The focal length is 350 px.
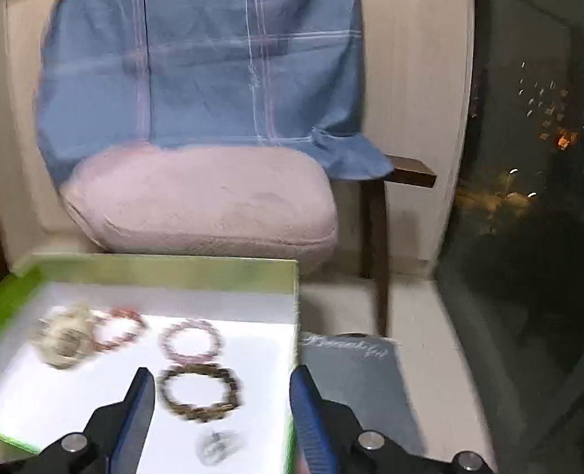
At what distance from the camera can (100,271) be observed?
0.989ft

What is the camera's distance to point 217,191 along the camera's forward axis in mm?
432

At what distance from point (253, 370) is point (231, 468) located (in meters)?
0.092

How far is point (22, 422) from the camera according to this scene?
18.7 centimetres

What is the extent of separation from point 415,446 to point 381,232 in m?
0.671

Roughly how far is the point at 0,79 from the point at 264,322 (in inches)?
53.17

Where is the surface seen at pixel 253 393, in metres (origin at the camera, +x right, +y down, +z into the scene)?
(-0.028, 0.122, 0.251)

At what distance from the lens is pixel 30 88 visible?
3.014 feet

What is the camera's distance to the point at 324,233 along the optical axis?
1.310 ft

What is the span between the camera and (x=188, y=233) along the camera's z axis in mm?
353

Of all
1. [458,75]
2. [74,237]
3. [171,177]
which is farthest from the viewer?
[74,237]

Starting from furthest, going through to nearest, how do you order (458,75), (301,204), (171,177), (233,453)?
(458,75)
(171,177)
(301,204)
(233,453)

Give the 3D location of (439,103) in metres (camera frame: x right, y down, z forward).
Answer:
(0.459, -0.411, 0.935)

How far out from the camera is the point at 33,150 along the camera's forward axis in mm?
1032

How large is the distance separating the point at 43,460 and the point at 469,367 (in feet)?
3.371

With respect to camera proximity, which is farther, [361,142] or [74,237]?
[74,237]

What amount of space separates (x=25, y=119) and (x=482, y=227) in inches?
62.86

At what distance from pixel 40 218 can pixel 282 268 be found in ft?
4.447

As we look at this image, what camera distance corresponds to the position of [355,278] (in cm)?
120.8

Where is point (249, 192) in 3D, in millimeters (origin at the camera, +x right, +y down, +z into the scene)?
(-52, -56, 433)

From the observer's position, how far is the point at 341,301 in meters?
1.096

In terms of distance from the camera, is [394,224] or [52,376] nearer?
[52,376]

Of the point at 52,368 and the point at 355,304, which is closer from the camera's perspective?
the point at 52,368
